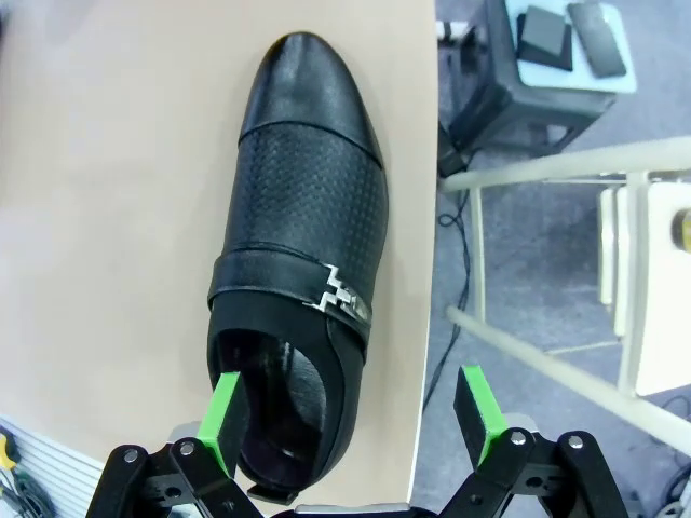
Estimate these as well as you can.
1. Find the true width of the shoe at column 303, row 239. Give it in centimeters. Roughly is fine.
8 centimeters
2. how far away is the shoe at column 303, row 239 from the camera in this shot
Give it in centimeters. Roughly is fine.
19 centimeters
